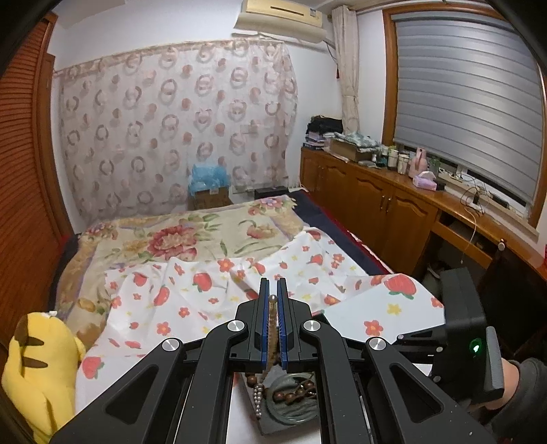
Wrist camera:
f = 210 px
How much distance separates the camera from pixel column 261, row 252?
0.913 meters
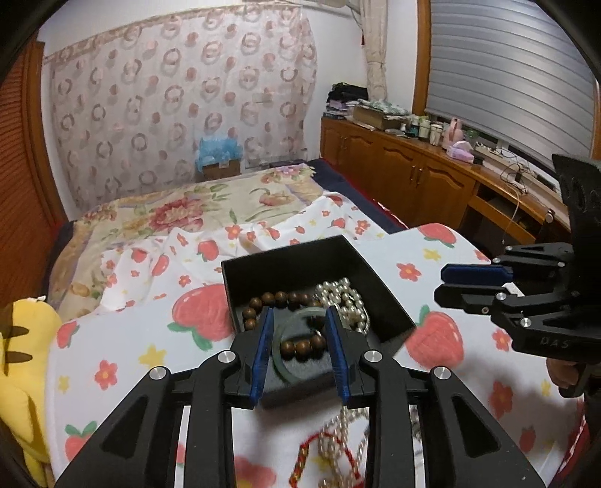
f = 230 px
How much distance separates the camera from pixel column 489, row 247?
1.199 meters
